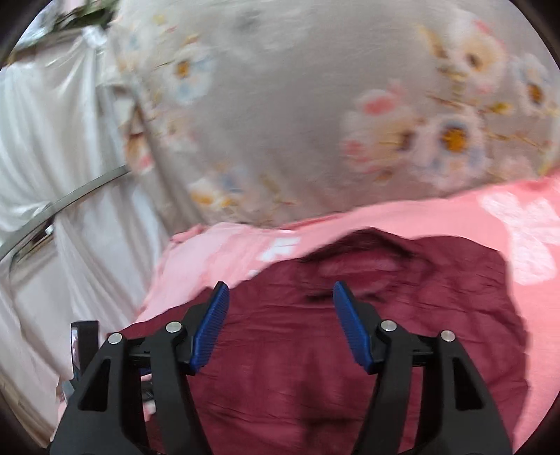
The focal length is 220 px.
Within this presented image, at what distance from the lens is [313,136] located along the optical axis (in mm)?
407

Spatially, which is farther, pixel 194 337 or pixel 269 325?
pixel 269 325

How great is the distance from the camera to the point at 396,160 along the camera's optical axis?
0.39 meters

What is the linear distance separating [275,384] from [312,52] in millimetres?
532

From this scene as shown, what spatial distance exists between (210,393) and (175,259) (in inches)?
18.64

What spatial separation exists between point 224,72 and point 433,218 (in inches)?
21.40

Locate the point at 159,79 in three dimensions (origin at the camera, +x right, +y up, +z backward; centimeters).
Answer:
(-33.0, 40.2, -41.7)

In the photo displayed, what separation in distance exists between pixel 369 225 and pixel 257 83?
38.6 cm

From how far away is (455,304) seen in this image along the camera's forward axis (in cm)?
20.4

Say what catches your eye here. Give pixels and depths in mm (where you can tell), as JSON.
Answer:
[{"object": "metal bar", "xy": [70, 200]}, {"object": "pink sheet", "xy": [455, 217], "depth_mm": 346}, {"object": "grey floral cover", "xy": [280, 105], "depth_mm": 384}]

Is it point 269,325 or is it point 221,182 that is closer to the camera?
point 269,325

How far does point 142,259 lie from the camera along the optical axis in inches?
24.78

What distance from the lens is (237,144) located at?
0.48 meters

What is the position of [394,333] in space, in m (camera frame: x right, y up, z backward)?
(0.041, -0.038, -0.062)

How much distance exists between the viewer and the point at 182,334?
0.07m

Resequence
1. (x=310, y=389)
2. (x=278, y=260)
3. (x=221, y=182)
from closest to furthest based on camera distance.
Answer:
1. (x=310, y=389)
2. (x=278, y=260)
3. (x=221, y=182)

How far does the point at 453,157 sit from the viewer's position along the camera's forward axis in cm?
33.3

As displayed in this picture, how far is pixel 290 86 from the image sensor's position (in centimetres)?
34.9
